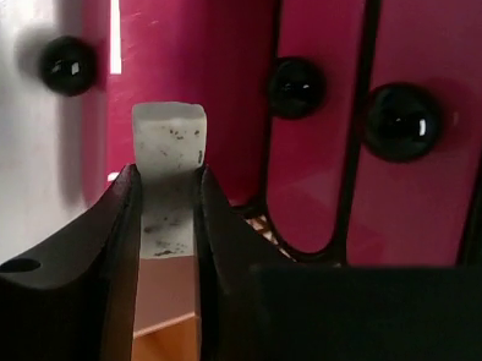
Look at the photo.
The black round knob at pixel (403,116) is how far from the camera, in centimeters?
approx. 17.2 centimeters
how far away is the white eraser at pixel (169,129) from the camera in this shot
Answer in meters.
approx. 0.135 meters
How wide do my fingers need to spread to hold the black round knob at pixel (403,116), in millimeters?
approx. 27 millimeters
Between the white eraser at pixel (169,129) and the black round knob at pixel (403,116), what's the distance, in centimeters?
approx. 9.0 centimeters
